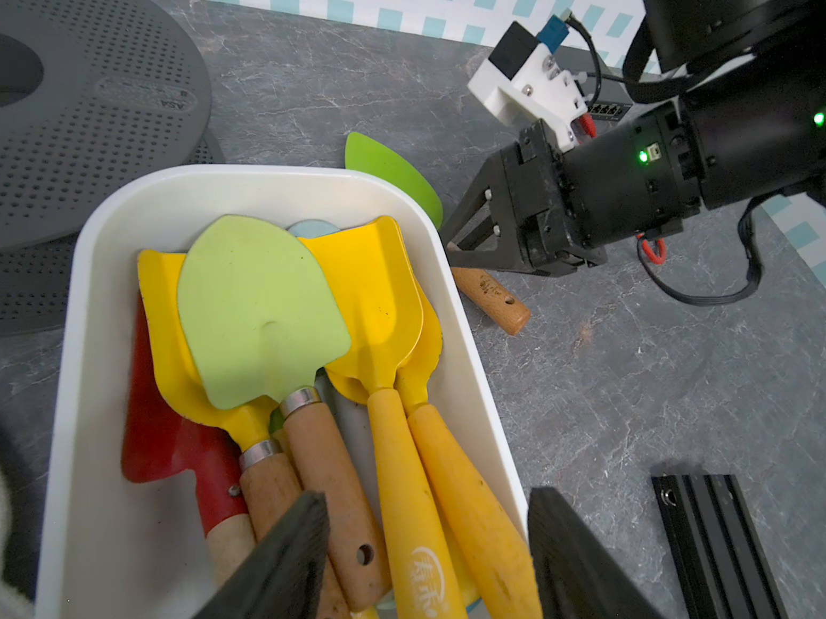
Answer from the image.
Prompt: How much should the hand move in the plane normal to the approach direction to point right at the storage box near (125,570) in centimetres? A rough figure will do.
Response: 12 cm to the left and 6 cm down.

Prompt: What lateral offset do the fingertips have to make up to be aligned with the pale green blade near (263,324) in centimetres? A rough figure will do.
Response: 8 cm to the left.

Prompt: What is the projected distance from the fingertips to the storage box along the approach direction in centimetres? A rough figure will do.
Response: Roughly 2 cm.

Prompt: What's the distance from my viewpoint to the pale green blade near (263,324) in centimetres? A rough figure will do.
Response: Roughly 18 cm.

